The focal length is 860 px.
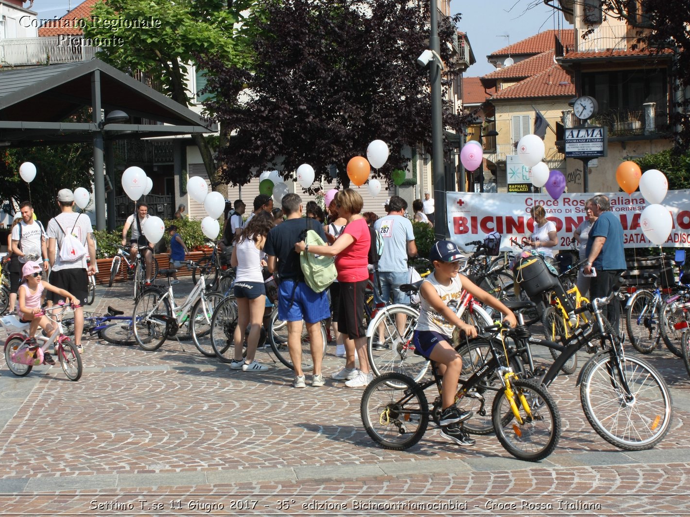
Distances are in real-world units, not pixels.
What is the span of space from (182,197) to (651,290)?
3105 centimetres

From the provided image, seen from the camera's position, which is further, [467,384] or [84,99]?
[84,99]

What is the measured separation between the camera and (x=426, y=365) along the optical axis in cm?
804

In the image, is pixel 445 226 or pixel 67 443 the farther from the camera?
pixel 445 226

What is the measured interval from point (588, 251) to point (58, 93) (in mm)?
14551

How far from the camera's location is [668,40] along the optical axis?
14175 mm

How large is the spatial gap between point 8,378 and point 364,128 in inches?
411

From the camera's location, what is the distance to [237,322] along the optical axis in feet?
32.2

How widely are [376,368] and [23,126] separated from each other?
1160 centimetres

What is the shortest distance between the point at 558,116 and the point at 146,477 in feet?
185

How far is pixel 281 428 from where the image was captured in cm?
682

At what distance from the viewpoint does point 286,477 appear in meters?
5.53

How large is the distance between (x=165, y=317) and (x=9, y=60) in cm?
3388

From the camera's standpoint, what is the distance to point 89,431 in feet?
22.4

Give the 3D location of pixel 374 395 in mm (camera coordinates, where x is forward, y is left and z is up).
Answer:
(6226, -212, -999)

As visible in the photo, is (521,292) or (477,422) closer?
(477,422)

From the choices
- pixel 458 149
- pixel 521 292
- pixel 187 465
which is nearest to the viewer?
pixel 187 465

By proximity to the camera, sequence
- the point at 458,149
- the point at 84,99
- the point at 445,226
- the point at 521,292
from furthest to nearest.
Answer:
the point at 458,149 > the point at 84,99 > the point at 445,226 > the point at 521,292

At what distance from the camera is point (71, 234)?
10.2m

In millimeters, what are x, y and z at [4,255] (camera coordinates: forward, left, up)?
(15873, 6324, 58)

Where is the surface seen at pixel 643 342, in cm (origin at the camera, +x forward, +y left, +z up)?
(1001, -350, -99)

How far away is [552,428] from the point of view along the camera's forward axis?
549 cm

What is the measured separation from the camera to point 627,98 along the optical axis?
34.5 m
